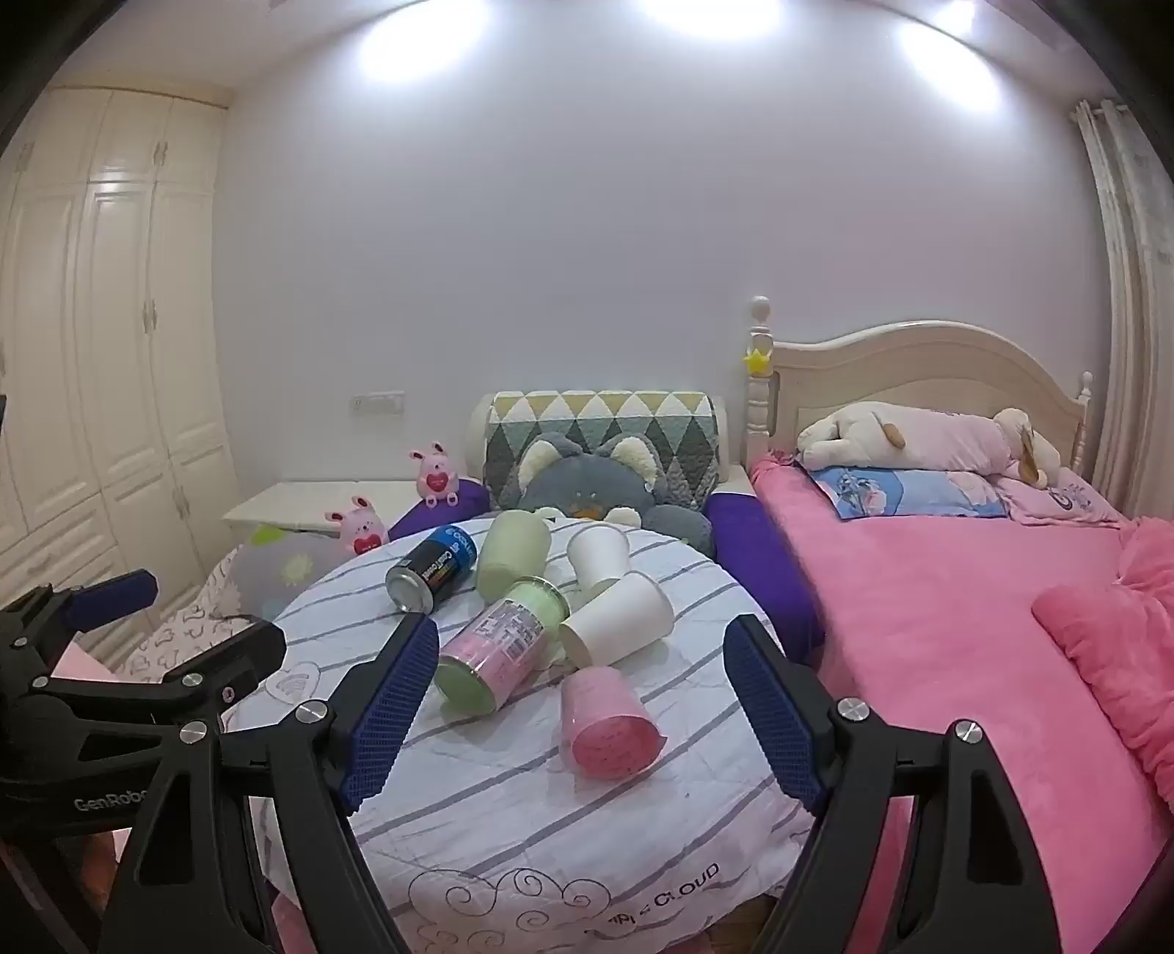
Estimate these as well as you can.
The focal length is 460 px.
Prompt: Would the lens need a longer focus distance for the green cup located at 515,548 than for the pink cup located at 613,740?
Response: yes

Prompt: Would the pink cup located at 613,740 need a longer hook than the green cup located at 515,548 to pull it in to the camera?
Response: no

